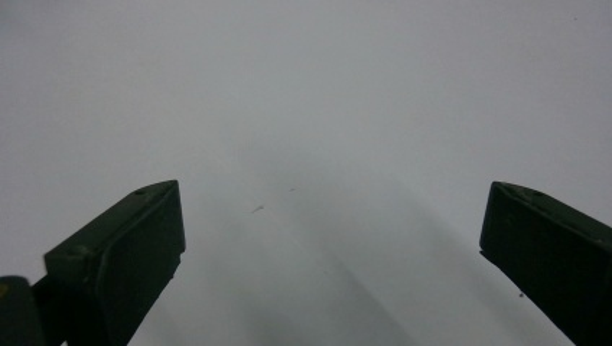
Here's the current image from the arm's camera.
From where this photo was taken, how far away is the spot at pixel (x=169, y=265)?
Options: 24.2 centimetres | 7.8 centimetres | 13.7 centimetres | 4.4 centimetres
7.8 centimetres

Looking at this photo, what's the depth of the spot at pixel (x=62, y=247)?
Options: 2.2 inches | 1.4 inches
2.2 inches

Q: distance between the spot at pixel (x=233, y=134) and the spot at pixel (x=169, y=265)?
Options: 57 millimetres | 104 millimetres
104 millimetres

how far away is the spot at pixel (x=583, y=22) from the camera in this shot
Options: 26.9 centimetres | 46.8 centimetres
26.9 centimetres

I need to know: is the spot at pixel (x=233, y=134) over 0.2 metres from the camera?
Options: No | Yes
No

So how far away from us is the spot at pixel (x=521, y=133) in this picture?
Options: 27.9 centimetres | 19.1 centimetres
19.1 centimetres

